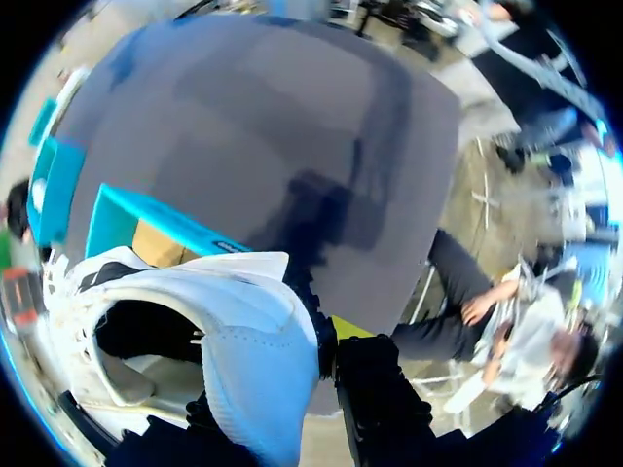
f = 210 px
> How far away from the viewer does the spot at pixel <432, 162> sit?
0.380m
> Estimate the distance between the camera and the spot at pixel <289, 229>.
0.360m
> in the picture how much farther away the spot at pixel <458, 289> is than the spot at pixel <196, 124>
0.308m
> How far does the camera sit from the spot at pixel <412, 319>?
1.158m
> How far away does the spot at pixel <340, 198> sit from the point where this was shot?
0.366m
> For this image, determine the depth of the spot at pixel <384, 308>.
0.376m
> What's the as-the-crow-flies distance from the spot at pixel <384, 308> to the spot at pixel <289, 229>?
0.243m
